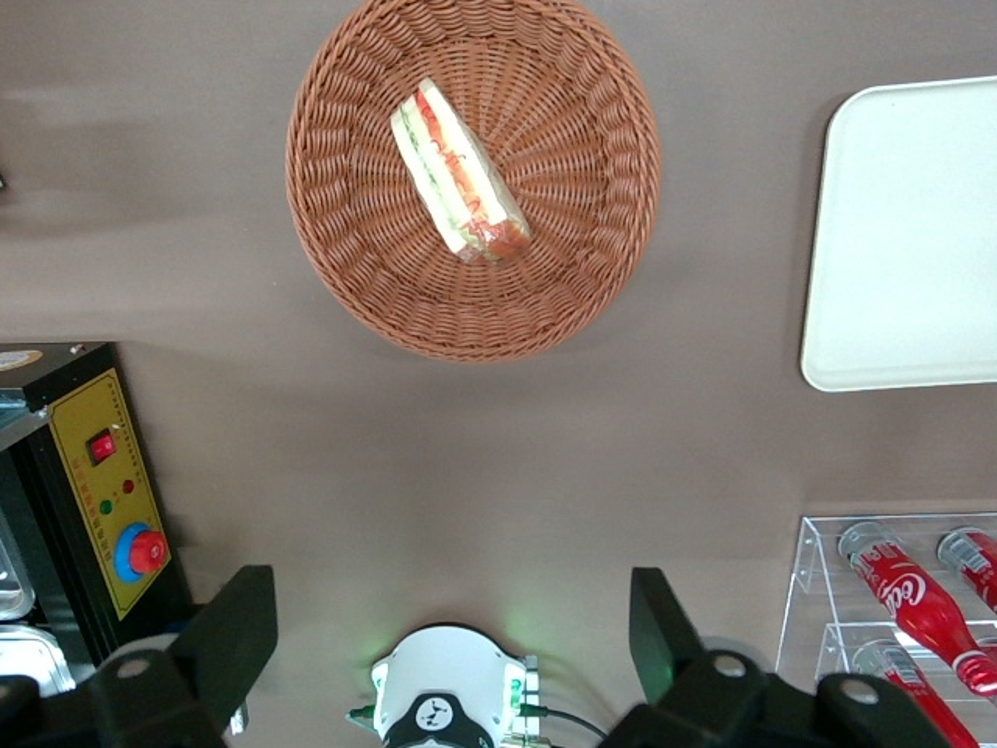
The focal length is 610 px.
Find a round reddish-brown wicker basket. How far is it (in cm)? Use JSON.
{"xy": [535, 74], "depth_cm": 47.6}
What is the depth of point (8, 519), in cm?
49.9
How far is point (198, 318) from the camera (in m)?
0.581
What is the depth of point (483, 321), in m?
0.543
